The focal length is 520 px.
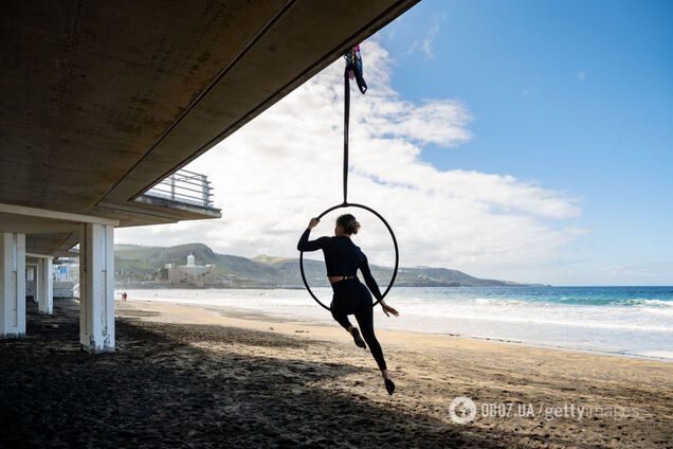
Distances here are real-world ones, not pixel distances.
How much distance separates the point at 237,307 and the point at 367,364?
3813 cm

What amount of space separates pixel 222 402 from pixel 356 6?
6.18m

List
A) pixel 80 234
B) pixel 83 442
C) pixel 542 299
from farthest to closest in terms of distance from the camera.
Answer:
1. pixel 542 299
2. pixel 80 234
3. pixel 83 442

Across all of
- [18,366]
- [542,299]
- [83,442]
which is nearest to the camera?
[83,442]

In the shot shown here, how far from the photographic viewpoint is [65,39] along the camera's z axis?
4.06 metres

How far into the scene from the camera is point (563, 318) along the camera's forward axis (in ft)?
114

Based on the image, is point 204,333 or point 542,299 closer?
point 204,333

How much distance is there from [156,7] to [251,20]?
2.20 ft

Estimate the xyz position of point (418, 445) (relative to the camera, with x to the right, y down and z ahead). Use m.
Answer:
(0.96, 2.58, 6.04)

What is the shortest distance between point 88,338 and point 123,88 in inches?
378

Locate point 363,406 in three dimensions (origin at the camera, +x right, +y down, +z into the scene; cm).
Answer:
(41, 277, 787)

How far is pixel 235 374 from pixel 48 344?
6.84 metres

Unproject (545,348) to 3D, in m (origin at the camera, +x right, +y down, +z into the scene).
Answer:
(7.31, 4.35, 18.06)

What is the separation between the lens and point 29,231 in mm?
14922

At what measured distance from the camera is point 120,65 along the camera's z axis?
180 inches

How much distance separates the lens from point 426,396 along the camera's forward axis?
8773 mm

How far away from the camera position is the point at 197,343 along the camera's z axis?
601 inches

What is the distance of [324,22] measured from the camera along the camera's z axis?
3.90m

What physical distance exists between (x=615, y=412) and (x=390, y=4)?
7.63 m

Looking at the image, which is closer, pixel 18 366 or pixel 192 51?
pixel 192 51

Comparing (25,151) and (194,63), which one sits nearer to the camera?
(194,63)

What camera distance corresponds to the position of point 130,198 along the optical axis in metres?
11.3

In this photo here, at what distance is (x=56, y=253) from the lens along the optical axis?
32469 mm
